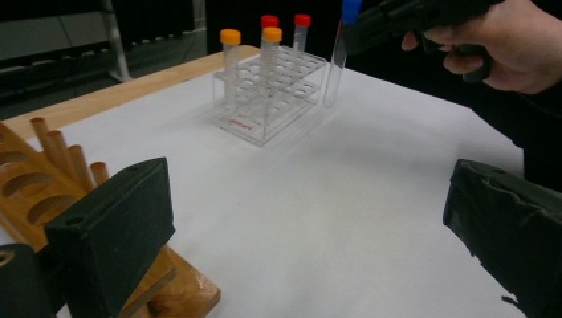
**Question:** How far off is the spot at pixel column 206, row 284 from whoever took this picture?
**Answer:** 20.3 cm.

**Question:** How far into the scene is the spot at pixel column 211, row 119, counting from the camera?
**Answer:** 39.8 cm.

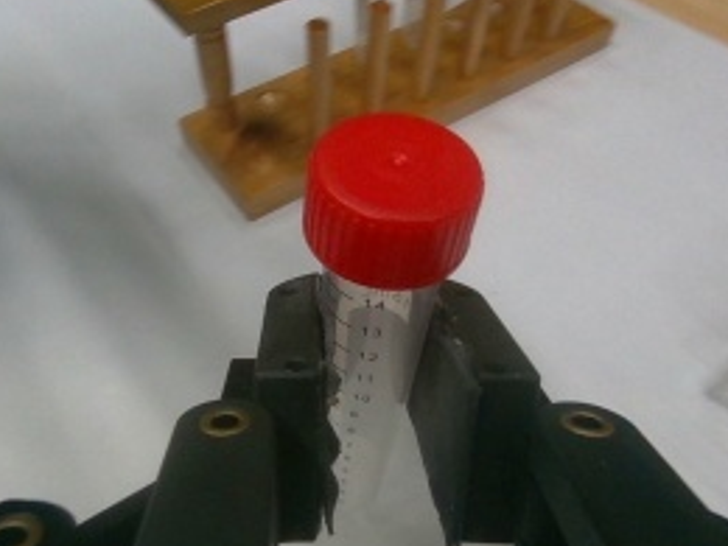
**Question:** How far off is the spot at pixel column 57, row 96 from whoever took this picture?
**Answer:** 32.4 cm.

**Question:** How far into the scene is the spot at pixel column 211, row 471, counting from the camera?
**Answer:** 6.1 cm.

